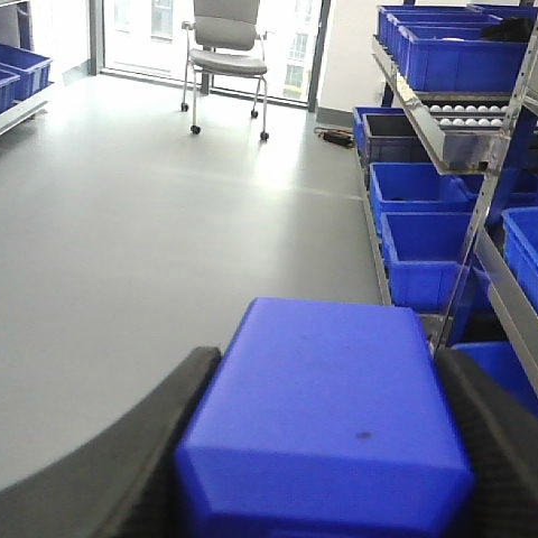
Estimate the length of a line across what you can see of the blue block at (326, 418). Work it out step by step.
Actual span ~ 4.2 cm
Edge pixels: (193, 418), (451, 418)
Apparent span = 451 - 193 = 258 px
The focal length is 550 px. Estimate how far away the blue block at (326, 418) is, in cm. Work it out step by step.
Distance = focal length * actual span / apparent span = 550 * 4.2 / 258 = 9.0 cm
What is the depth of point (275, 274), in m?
2.18
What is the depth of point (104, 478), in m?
0.07
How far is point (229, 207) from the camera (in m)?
2.64
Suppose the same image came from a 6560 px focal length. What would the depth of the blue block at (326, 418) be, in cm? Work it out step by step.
Distance = focal length * actual span / apparent span = 6560 * 4.2 / 258 = 106.8 cm
